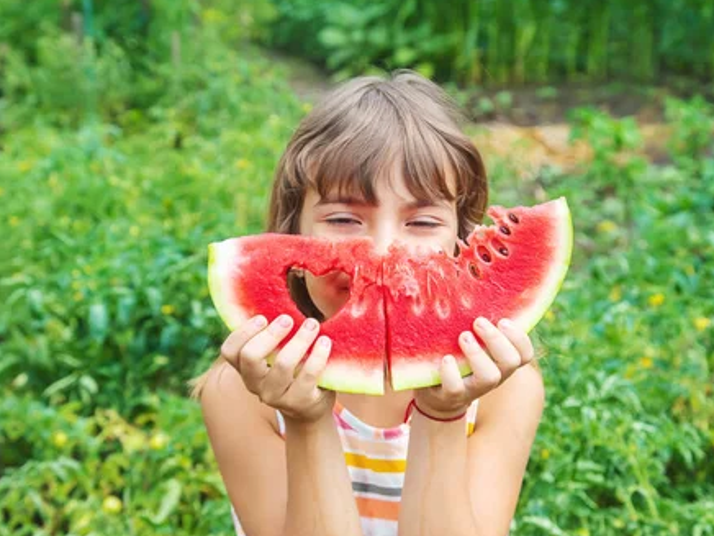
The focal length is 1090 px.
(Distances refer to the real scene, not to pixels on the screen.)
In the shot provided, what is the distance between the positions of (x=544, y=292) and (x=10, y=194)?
3283mm

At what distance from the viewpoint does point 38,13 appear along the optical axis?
22.4ft

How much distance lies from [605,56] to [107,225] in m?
4.84

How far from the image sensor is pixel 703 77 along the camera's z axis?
8.02m

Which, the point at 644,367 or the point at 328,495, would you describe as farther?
the point at 644,367

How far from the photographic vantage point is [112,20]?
678cm

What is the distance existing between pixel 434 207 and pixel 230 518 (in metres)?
1.32

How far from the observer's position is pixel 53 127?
20.7 ft

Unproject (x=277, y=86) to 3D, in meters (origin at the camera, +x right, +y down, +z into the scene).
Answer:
(-0.49, -1.13, 6.77)

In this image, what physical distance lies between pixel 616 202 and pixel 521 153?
72 cm

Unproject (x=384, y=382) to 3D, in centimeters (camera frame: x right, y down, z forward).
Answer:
(5, 20, 186)

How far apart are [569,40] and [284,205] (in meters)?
6.11

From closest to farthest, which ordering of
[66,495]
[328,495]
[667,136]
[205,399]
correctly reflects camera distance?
[328,495] < [205,399] < [66,495] < [667,136]

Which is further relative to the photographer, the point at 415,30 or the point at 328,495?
the point at 415,30

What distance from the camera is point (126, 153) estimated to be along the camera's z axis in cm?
561

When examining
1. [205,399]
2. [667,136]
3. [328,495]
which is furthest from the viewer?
[667,136]

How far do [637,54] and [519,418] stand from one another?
20.7ft

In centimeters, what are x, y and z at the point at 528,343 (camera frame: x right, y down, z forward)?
(28, 12, 175)

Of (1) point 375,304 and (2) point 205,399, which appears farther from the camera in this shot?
(2) point 205,399

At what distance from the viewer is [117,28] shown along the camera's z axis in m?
6.80

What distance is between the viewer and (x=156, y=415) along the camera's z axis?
3.55 meters

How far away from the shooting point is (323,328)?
183 centimetres

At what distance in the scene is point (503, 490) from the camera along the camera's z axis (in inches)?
79.8
